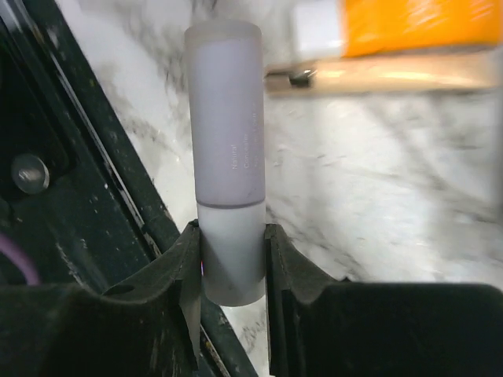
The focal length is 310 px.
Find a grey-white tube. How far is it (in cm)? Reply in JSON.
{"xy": [224, 47], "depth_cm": 11.0}
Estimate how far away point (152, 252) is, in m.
0.24
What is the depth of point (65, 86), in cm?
22.7
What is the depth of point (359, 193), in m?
0.20
